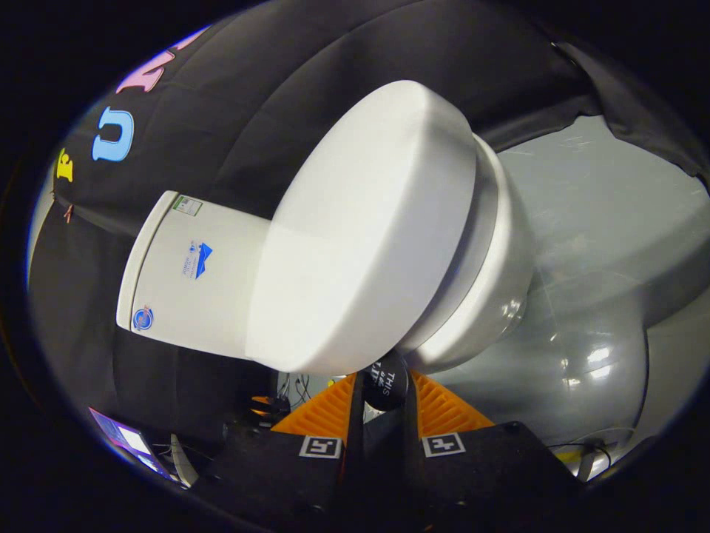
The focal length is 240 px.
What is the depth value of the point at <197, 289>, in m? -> 0.396 m
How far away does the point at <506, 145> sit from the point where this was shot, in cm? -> 41.3 cm
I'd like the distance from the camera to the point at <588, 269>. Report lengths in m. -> 0.215 m
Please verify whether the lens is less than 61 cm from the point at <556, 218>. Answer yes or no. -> Yes
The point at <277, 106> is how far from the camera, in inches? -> 17.7 in
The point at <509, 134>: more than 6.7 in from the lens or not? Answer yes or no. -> Yes
